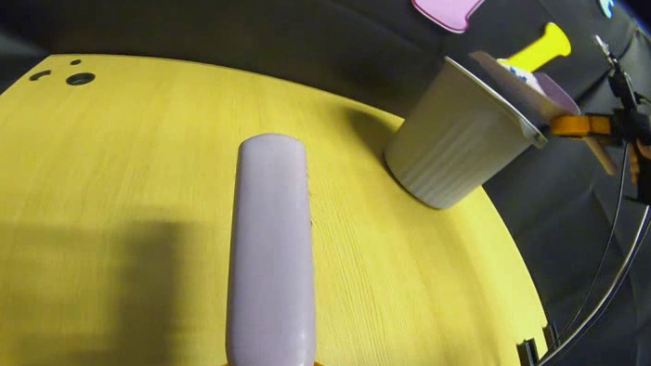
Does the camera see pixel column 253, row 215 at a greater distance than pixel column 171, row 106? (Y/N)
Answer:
N
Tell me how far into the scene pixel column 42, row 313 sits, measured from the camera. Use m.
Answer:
0.129 m
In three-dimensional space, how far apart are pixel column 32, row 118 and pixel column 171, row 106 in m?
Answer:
0.219 m
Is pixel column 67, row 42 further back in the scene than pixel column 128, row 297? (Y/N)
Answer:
Y
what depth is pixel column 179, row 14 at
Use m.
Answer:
0.412 m
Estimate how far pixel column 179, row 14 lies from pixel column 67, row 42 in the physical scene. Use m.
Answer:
0.237 m
